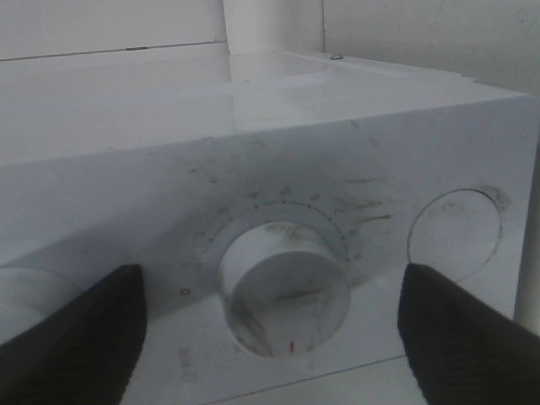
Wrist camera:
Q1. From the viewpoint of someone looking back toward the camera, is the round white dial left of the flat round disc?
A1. No

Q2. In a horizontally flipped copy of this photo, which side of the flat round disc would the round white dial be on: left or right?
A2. Right

